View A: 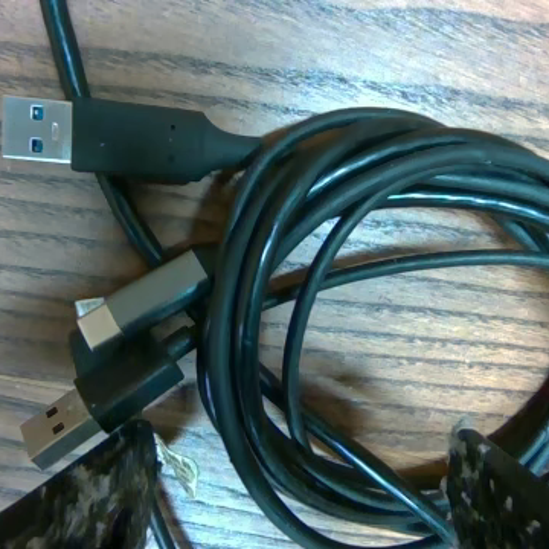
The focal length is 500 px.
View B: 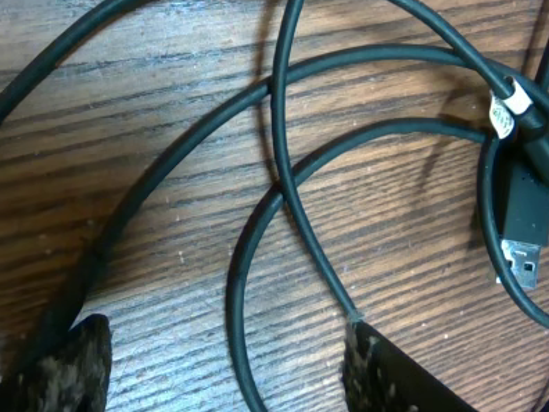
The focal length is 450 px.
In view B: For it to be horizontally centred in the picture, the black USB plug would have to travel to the left.
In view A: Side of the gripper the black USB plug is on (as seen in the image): left
